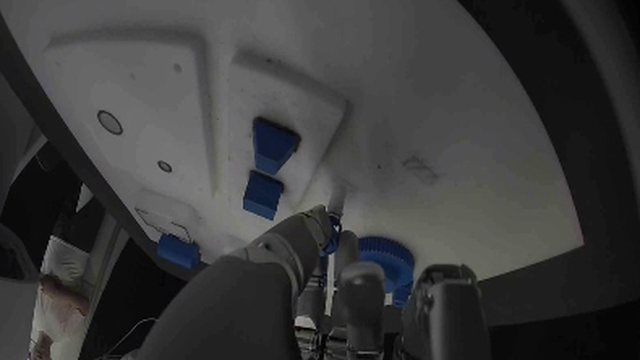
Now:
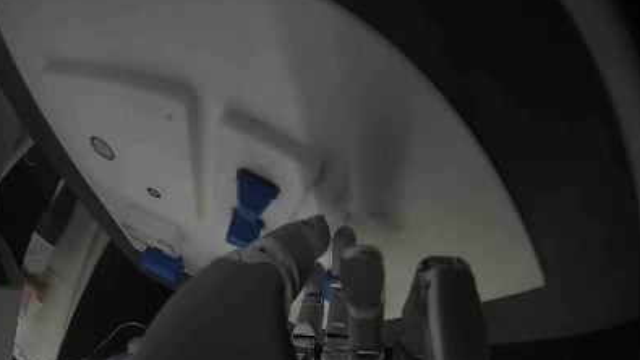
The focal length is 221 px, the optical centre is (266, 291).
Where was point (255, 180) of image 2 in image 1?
[273, 129]
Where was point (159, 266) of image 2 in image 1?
[175, 254]
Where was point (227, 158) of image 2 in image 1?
[242, 106]
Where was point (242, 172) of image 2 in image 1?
[258, 121]
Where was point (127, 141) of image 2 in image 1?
[134, 109]
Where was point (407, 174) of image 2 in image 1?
[442, 110]
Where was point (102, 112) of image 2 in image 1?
[107, 79]
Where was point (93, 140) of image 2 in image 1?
[100, 115]
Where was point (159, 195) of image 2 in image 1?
[171, 169]
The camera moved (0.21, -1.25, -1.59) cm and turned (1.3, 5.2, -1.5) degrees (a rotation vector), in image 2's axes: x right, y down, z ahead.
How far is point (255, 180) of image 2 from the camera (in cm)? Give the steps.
Match in image 1: (273, 129)
Lens distortion: too large to triangulate
Estimated depth ≈ 11.2 cm
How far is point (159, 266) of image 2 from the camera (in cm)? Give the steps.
Match in image 1: (175, 254)
Lens distortion: too large to triangulate
Estimated depth ≈ 32.0 cm
